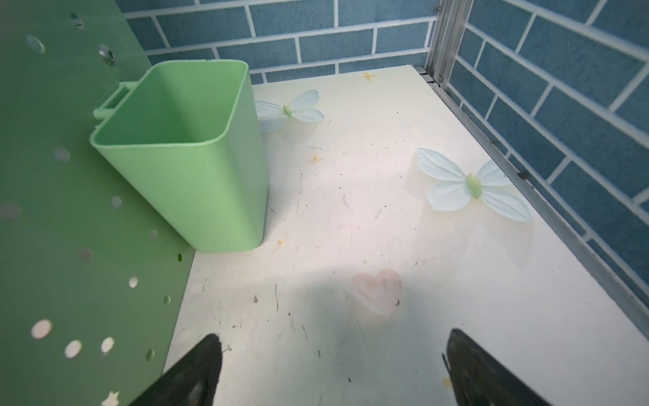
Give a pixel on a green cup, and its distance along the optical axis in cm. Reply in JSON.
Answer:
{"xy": [183, 168], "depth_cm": 11.4}

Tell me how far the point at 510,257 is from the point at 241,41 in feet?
1.411

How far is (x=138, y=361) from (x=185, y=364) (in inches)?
3.37

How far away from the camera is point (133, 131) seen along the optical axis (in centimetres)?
12.7

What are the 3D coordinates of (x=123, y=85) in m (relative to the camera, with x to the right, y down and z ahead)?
(-0.120, -0.069, 0.133)

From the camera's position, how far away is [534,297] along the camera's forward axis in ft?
0.535

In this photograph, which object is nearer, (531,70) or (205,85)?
(205,85)

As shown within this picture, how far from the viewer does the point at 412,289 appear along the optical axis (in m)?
0.169

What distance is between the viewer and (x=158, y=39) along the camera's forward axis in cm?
33.5

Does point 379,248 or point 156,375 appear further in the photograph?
point 379,248

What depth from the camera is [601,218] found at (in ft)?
0.728

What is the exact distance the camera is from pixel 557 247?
18.5cm

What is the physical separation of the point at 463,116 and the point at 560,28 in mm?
111

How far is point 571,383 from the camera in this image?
133mm

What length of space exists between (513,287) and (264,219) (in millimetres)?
205

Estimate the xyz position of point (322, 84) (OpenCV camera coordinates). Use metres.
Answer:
(-0.011, -0.190, 0.362)

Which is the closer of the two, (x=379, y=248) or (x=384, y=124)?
(x=379, y=248)

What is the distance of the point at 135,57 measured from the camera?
0.488 feet
